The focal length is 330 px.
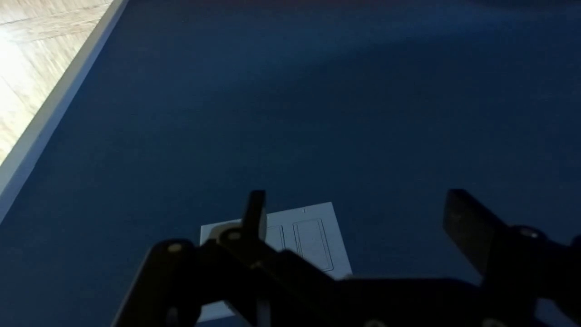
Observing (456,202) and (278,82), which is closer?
(456,202)

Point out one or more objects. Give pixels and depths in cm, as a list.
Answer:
- plate (337,245): 36.5 cm

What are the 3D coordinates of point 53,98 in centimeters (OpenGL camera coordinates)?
(-49.3, 13.7, -68.9)

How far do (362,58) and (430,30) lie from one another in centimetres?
16.9

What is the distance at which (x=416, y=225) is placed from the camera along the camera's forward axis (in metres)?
0.374

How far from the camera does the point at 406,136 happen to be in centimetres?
47.4

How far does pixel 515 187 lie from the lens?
15.50 inches

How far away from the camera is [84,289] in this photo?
376mm

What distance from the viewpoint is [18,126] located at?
149.4 cm

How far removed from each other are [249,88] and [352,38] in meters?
0.252

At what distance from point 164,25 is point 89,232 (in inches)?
26.10

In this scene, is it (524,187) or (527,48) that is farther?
(527,48)

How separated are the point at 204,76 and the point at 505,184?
551mm

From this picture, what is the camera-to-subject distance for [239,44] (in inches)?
29.64

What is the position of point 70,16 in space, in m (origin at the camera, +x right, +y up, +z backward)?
(-0.817, 0.546, -1.229)

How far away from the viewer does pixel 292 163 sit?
463 millimetres

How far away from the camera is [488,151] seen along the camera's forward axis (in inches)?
17.21

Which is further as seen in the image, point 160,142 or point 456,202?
point 160,142
